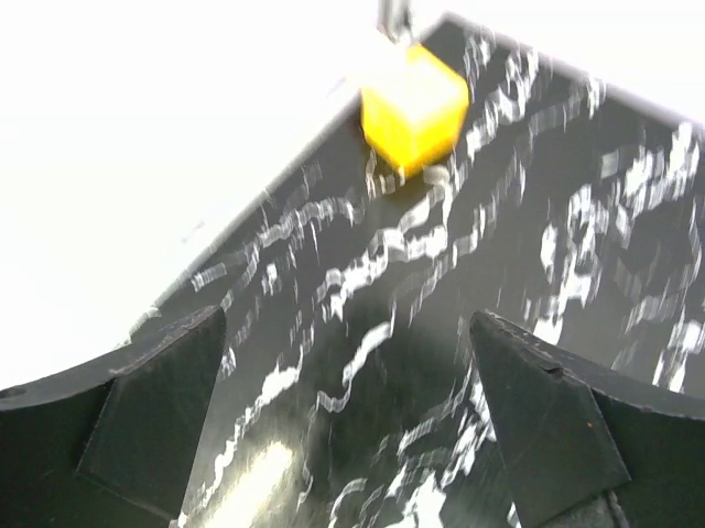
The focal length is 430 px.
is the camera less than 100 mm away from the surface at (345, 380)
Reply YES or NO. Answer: NO
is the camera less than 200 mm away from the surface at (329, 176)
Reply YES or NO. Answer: NO
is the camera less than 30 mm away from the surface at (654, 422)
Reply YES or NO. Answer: NO
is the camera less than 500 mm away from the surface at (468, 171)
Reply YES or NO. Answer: YES
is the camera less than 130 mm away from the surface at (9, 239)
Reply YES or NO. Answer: NO
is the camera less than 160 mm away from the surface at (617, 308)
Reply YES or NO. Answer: NO
